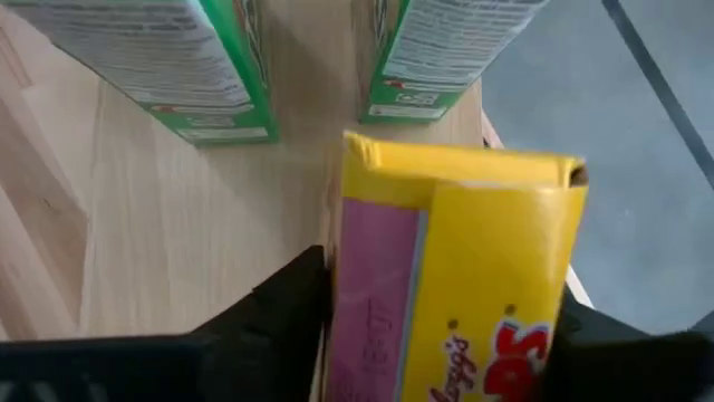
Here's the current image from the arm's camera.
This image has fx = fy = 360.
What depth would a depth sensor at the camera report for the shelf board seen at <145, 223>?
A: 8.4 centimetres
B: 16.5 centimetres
B
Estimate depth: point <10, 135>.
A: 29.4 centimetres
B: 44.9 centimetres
A
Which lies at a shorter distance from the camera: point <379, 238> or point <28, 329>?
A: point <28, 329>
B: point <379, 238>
B
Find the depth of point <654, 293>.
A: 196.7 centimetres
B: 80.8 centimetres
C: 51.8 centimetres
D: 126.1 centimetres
D
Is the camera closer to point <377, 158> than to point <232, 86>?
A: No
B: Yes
B
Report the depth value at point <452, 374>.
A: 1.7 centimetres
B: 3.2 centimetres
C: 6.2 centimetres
C
